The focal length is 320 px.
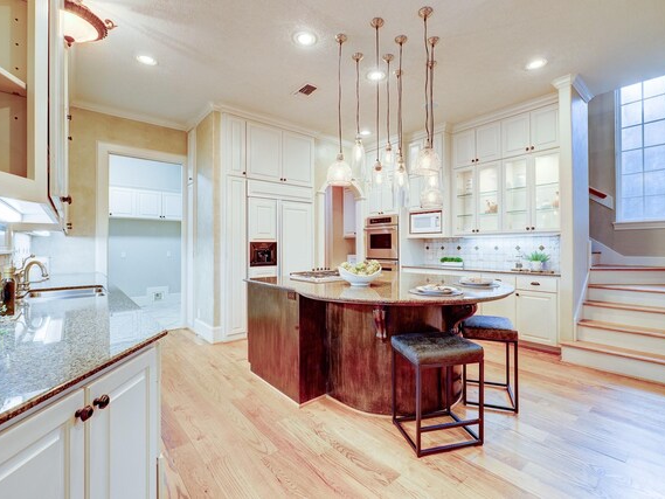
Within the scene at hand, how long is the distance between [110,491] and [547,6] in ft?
11.5

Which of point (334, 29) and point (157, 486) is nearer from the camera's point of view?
point (157, 486)

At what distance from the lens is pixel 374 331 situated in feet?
7.19

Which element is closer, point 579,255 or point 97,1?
point 97,1

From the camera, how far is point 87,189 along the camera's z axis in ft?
12.6

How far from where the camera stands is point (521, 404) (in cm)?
227

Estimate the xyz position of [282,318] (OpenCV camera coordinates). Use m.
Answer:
(-0.38, 0.53, 2.51)

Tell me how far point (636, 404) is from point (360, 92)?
11.8ft

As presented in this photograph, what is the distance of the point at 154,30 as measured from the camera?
101 inches

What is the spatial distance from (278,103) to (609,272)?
429 cm

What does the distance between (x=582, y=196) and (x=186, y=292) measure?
16.4ft

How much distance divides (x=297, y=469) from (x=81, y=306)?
1444 mm

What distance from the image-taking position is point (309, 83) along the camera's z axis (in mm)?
3341

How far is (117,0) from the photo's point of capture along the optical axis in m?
2.22

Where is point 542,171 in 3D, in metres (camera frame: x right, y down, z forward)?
(2.38, -0.88, 3.56)

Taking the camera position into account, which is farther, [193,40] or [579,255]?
[579,255]

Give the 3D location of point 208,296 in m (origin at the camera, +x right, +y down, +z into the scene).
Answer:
(-1.50, 0.57, 3.99)

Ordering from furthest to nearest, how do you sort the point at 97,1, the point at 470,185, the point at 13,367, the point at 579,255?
the point at 470,185 > the point at 579,255 > the point at 97,1 > the point at 13,367

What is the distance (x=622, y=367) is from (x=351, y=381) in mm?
2480

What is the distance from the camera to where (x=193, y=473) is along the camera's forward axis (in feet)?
5.52

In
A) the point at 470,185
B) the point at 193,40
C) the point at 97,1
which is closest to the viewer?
the point at 97,1

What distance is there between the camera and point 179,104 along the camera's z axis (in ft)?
12.7

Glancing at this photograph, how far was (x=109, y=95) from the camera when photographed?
143 inches
